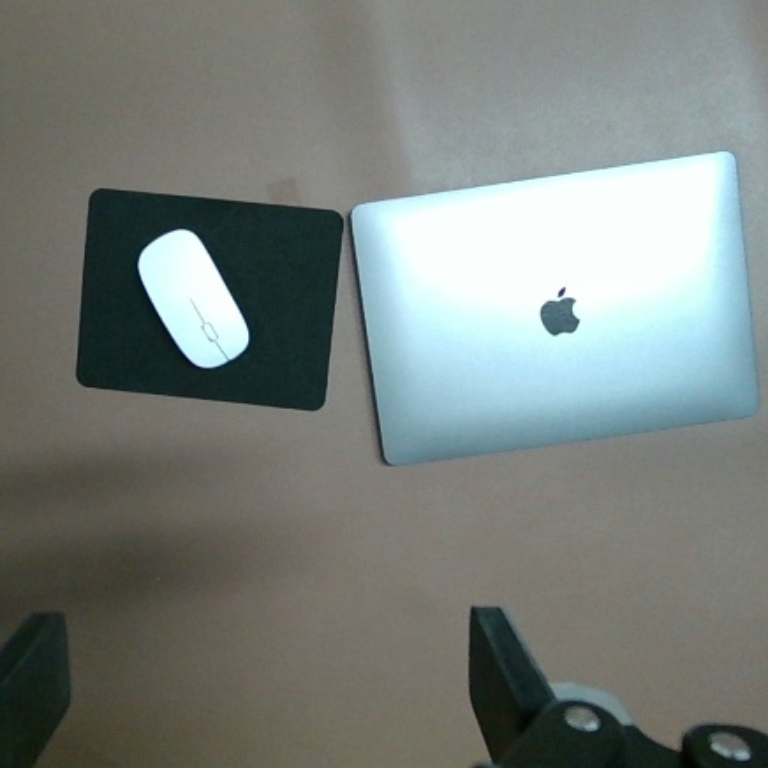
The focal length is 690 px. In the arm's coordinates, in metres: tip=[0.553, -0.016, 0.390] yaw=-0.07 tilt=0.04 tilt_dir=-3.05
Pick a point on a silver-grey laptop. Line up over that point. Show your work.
Silver-grey laptop: at (566, 307)
Where the gripper would land: (324, 397)
Gap right in the picture ≈ 0.194 m
Gap up in the picture ≈ 0.070 m
Picture right, in the arm's axes = (cos(yaw), sin(yaw)) = (cos(-0.07), sin(-0.07)) = (0.998, -0.070)
Picture up, in the arm's axes = (-sin(yaw), cos(yaw)) = (0.070, 0.998)
Move = gap right * picture right + gap up * picture up = 0.194 * (0.998, -0.070) + 0.070 * (0.070, 0.998) = (0.199, 0.056) m
Target = tip + move = (0.553, -0.016) + (0.199, 0.056) = (0.752, 0.040) m
Distance to move = sqrt(0.199^2 + 0.056^2) = 0.207 m
Lined up before the move (within 0.02 m)? 0.207 >= 0.02, so no
